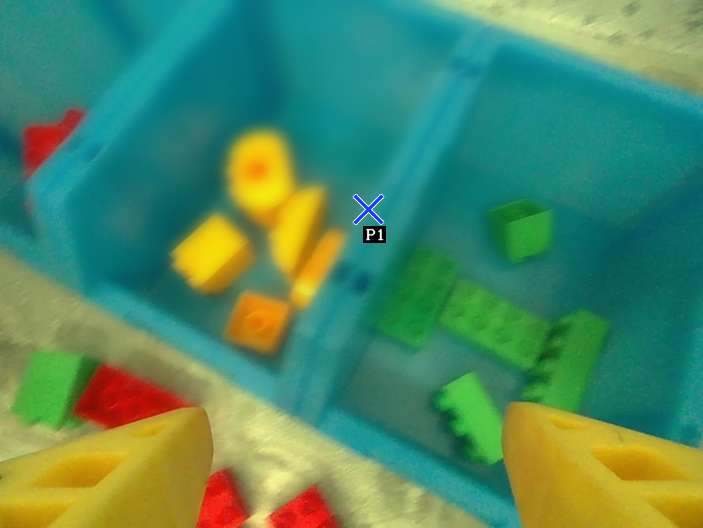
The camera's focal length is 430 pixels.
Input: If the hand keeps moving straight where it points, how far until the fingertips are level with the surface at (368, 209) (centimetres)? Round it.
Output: 12 centimetres.
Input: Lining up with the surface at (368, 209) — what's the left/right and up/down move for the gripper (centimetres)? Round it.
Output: 1 centimetre to the right, then 1 centimetre up.
